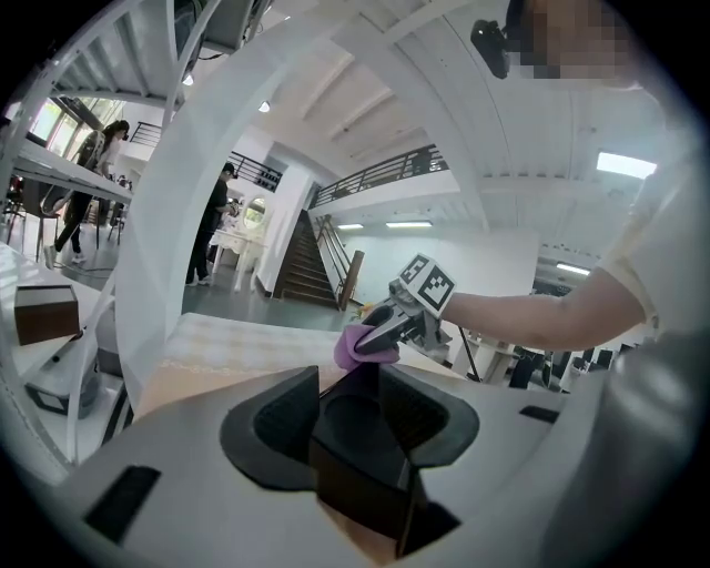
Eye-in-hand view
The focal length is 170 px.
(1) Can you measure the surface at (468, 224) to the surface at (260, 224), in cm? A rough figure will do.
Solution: 389 centimetres
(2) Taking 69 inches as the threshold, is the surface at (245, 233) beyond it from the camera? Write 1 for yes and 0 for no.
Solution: 1
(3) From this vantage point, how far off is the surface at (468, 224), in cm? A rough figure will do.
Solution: 286 centimetres
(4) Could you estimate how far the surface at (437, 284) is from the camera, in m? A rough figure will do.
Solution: 0.23 metres
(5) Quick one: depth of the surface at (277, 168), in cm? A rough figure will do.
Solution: 466 centimetres
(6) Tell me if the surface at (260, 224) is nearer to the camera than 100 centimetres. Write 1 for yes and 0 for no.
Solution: 0
